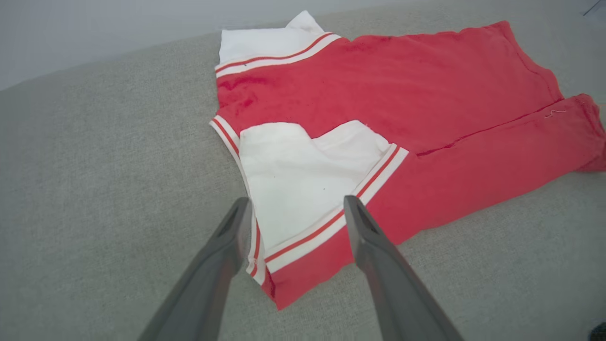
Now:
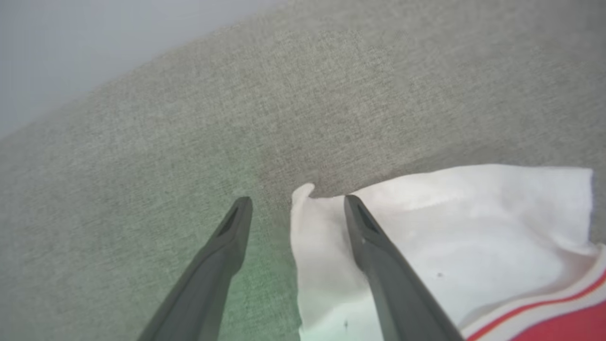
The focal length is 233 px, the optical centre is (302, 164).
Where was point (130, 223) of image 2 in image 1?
[166, 82]
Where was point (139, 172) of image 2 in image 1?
[173, 66]
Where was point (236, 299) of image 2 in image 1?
[214, 104]
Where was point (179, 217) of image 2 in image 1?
[191, 78]
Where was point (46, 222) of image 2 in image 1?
[119, 86]
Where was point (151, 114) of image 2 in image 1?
[180, 50]
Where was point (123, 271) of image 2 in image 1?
[160, 99]
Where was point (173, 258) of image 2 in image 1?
[186, 92]
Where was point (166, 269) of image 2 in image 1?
[182, 96]
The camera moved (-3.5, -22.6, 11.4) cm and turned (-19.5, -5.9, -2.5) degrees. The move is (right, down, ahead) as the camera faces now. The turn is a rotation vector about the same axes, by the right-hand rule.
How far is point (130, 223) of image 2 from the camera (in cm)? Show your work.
Same point in image 1: (166, 82)
Lens distortion: small
With the camera's turn undone = (166, 82) rotated by (19.5, 5.9, 2.5) degrees = (179, -22)
Parallax in y = -22 - 223 = -245 px
Pixels from centre = -22 - 164 = -186 px
Depth = (focal length * move down - pixels from centre * move ahead) / parallax = (233 * (-22.6) - (-186) * 11.4) / (-245) = (-5265.8 - (-2120.4)) / (-245) = -3145.4 / (-245) = 12.8 cm
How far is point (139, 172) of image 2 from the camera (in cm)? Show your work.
Same point in image 1: (173, 66)
Lens distortion: small
With the camera's turn undone = (173, 66) rotated by (19.5, 5.9, 2.5) degrees = (183, -45)
Parallax in y = -45 - 172 = -217 px
Pixels from centre = -45 - 164 = -209 px
Depth = (focal length * move down - pixels from centre * move ahead) / parallax = (233 * (-22.6) - (-209) * 11.4) / (-217) = (-5265.8 - (-2382.6)) / (-217) = -2883.2 / (-217) = 13.3 cm
